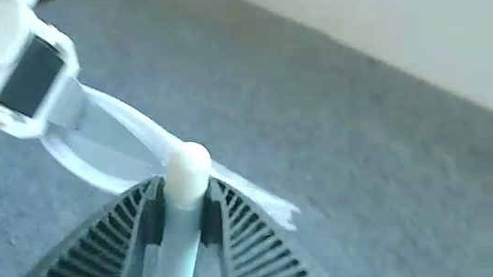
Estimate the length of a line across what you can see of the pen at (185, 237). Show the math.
Real size ≈ 1.2 cm
Edges: (162, 234), (200, 240)
Size in the image = √((200 − 162)² + (240 − 234)²) = 38 px
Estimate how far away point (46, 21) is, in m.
0.64
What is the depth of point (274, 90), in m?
0.52
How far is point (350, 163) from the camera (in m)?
0.43
